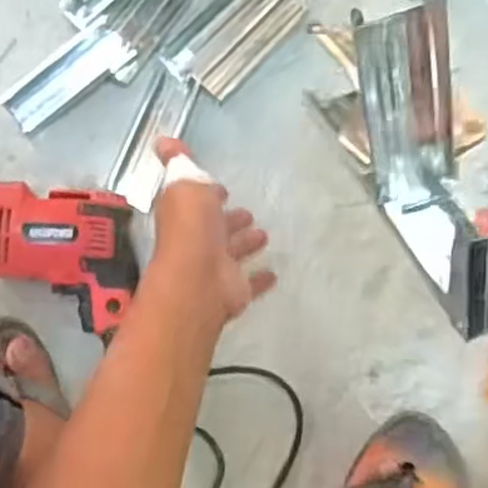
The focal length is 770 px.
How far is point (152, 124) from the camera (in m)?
0.77
